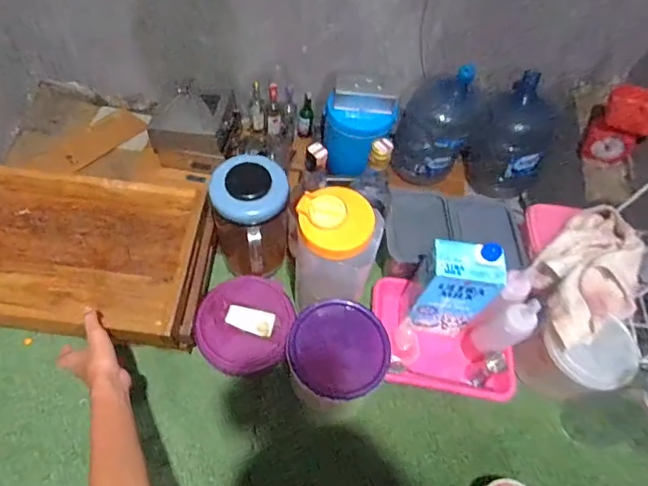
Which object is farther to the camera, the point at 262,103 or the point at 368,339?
the point at 262,103

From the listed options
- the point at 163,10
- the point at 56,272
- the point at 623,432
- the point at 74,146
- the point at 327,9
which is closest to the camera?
the point at 56,272

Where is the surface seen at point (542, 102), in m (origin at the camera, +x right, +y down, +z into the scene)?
(0.789, -0.513, 1.757)

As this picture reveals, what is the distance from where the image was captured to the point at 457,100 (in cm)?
173.4

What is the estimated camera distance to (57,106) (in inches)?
77.14

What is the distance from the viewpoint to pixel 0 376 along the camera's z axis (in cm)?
64.9

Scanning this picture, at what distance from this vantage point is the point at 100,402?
0.455 metres

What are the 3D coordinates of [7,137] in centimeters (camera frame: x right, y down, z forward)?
(-143.1, -47.5, 183.8)

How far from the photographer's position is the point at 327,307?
0.588 metres

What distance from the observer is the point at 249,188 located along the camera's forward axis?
0.642 meters

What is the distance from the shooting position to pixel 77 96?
200.6cm

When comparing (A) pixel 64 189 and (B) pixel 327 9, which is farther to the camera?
(B) pixel 327 9

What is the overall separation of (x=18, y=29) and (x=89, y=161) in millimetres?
601

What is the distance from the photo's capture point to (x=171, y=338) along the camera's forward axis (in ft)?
1.914

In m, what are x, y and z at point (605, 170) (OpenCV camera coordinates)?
(0.891, -0.228, 1.550)

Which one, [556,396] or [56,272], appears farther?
[556,396]

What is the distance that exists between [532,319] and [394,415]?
0.812 feet

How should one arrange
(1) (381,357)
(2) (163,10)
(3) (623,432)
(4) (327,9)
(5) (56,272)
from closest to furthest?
(1) (381,357)
(5) (56,272)
(3) (623,432)
(4) (327,9)
(2) (163,10)

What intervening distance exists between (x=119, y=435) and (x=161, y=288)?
0.264 m

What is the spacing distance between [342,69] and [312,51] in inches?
5.16

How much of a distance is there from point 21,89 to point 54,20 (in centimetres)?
34.5

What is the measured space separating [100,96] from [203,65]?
1.918 feet

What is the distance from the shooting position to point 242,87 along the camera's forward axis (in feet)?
6.302
